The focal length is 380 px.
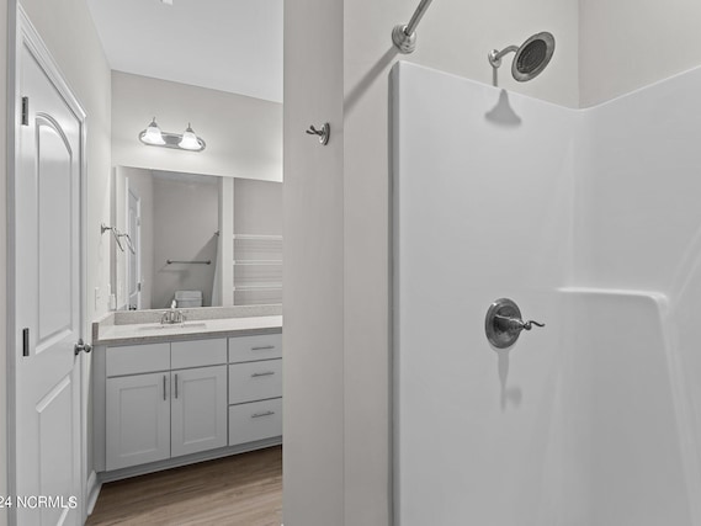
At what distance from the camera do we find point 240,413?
2.71 metres

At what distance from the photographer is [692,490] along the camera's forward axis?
1.03m

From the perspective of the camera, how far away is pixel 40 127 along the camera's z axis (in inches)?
56.1

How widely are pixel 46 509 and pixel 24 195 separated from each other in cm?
117

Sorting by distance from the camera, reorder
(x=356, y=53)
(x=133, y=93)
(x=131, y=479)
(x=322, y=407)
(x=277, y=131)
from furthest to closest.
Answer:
1. (x=277, y=131)
2. (x=133, y=93)
3. (x=131, y=479)
4. (x=322, y=407)
5. (x=356, y=53)

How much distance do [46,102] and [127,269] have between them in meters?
1.66

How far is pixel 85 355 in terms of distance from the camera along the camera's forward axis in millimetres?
2139

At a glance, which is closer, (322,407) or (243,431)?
(322,407)

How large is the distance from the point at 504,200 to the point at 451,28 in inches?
21.3

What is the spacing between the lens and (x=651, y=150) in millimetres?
1164

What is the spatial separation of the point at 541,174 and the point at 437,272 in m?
0.54

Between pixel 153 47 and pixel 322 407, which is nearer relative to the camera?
pixel 322 407

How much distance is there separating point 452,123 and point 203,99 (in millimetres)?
2756

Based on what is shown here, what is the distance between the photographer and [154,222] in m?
3.08

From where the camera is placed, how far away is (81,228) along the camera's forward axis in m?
1.97

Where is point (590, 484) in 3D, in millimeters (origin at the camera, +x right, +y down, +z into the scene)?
(817, 753, 1281)

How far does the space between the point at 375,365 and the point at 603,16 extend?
143 cm

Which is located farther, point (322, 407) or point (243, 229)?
point (243, 229)

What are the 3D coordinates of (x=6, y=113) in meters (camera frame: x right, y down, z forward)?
(-0.99, -0.43, 1.14)

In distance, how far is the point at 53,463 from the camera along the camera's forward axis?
1.55 meters

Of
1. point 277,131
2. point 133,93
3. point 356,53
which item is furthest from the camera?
point 277,131

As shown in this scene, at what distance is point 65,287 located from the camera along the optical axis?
176cm

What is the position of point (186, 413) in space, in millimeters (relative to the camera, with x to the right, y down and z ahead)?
(-1074, 988, 2553)
